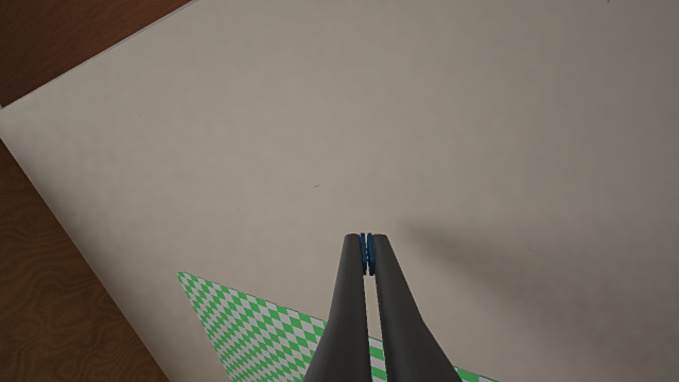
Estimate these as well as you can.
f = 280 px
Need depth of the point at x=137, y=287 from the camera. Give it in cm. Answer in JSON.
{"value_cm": 32.7}
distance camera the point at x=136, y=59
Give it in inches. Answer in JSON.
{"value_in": 5.7}
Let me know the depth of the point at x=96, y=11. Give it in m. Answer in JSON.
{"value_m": 1.525}
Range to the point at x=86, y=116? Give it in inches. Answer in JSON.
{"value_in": 7.8}
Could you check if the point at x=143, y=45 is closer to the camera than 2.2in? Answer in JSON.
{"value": false}
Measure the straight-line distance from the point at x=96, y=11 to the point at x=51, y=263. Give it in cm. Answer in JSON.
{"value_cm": 182.4}
